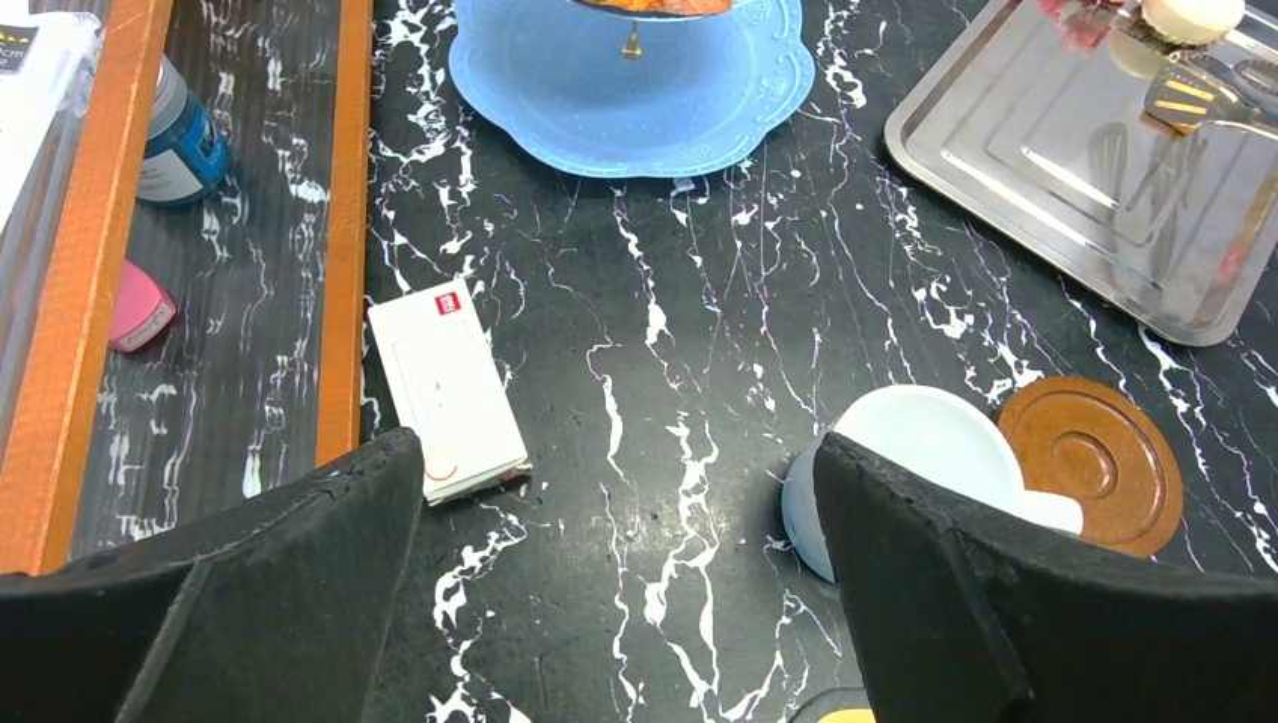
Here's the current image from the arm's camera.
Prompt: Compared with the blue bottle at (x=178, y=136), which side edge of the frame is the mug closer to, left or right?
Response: right

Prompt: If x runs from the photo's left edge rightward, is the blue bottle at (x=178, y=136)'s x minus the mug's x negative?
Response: yes

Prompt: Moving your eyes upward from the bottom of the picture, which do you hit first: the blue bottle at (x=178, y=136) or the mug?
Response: the mug

